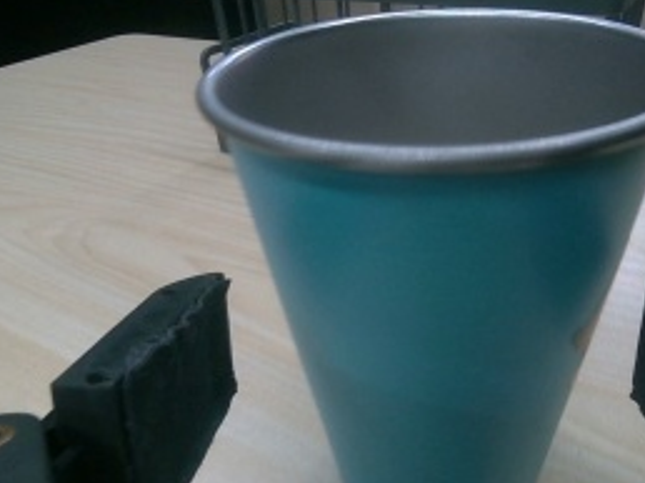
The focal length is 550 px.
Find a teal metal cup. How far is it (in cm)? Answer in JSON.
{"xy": [446, 133], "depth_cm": 13.6}
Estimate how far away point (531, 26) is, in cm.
12.0
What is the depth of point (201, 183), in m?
0.315
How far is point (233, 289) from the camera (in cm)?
23.1
